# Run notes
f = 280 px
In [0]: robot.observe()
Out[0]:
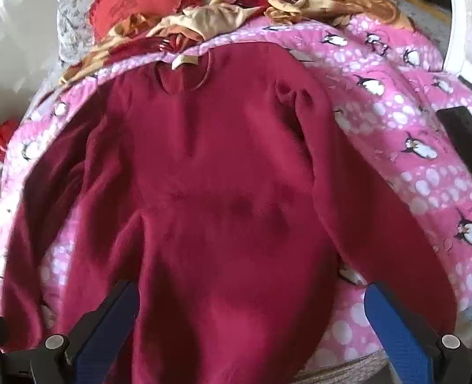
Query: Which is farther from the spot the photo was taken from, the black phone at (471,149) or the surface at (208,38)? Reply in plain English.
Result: Checking the black phone at (471,149) against the surface at (208,38), the farther from the camera turns out to be the surface at (208,38).
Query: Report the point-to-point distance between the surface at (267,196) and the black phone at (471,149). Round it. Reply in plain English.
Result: The distance separating the surface at (267,196) and the black phone at (471,149) is roughly 34 centimetres.
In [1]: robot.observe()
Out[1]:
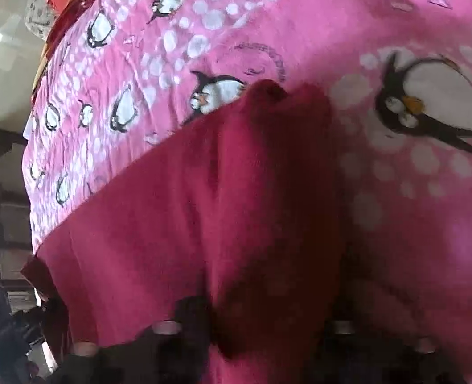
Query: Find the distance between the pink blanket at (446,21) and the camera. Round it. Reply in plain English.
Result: From the viewpoint of this photo, the pink blanket at (446,21) is 8 centimetres away.
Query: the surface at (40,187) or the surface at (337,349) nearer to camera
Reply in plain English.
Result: The nearer to the camera, of the surface at (40,187) and the surface at (337,349), is the surface at (337,349).
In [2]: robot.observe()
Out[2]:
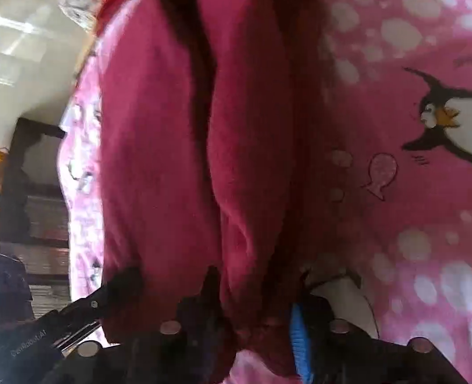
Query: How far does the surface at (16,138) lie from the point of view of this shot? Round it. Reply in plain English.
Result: The camera's distance to the surface at (16,138) comes out to 126 centimetres.
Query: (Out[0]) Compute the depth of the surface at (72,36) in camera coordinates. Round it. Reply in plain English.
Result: The depth at the surface at (72,36) is 82 centimetres.
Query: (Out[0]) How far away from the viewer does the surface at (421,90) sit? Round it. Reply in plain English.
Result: Along the camera's viewing axis, the surface at (421,90) is 37 centimetres out.
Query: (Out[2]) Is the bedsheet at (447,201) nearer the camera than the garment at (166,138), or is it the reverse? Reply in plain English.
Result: Of the bedsheet at (447,201) and the garment at (166,138), the camera is closer to the bedsheet.
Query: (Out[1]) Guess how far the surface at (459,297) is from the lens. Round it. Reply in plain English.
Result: Measured from the camera, the surface at (459,297) is 6 centimetres away.
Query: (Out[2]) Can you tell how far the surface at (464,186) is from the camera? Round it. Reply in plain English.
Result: The camera is separated from the surface at (464,186) by 7 centimetres.
